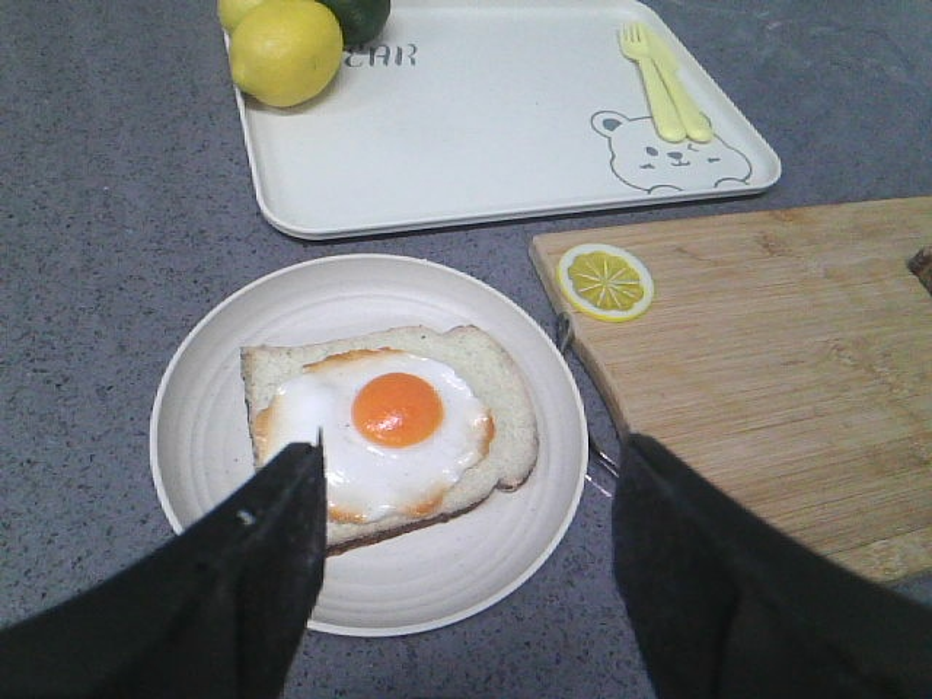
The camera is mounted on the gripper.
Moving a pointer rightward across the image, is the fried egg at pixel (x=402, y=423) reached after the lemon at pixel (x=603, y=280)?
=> no
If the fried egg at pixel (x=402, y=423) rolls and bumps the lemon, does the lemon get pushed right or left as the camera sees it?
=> right
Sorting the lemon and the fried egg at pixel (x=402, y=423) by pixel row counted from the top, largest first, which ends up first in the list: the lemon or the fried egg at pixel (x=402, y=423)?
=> the fried egg
